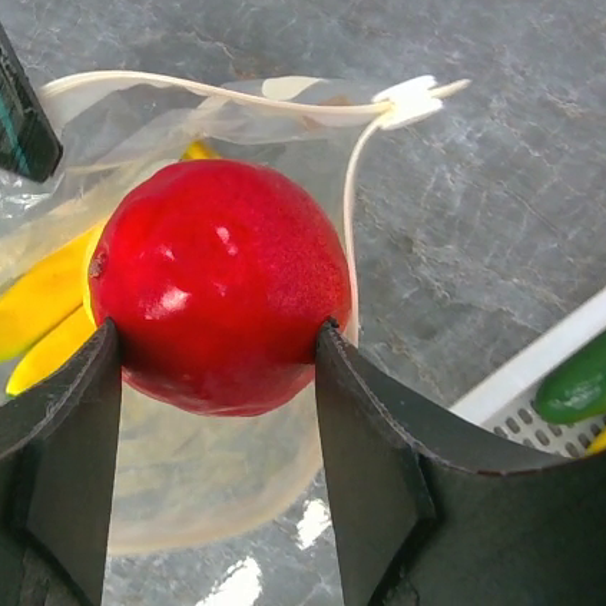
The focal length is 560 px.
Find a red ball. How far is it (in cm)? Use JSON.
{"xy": [221, 272], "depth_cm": 13.4}
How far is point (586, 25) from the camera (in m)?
0.387
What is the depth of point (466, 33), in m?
0.393
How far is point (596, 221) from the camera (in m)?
0.365
